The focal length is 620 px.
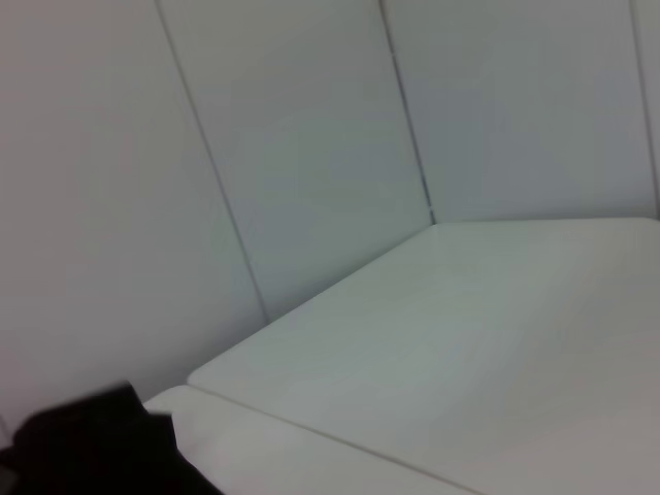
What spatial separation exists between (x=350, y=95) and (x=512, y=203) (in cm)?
32.9

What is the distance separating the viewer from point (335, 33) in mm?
1024

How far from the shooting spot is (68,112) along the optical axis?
80.3cm

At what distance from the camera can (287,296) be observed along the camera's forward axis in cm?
102.6

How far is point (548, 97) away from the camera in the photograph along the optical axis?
0.94 m

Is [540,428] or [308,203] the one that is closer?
[540,428]

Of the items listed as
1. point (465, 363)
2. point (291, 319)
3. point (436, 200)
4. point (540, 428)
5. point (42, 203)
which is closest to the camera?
point (540, 428)

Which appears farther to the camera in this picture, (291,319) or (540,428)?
(291,319)

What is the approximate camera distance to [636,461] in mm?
469

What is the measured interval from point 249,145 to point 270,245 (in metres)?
0.16

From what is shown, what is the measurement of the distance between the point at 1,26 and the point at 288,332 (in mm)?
532

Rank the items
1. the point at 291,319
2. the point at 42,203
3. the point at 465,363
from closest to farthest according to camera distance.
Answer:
the point at 465,363
the point at 42,203
the point at 291,319

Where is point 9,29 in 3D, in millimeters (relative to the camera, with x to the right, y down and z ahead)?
(-390, -263, 753)

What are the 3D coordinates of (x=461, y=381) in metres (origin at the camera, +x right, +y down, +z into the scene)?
(0.129, 0.136, 0.645)

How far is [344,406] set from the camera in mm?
665

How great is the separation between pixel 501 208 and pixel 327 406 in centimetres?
55.3

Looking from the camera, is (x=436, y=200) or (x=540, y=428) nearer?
(x=540, y=428)

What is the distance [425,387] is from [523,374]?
0.10 meters

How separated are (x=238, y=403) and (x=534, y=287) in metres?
0.40

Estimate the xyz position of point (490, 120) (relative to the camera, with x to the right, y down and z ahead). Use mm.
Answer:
(250, -210, 1018)

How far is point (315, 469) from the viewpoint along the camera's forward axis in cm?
57.6

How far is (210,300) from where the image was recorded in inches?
37.19

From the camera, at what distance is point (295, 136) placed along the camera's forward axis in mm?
1002
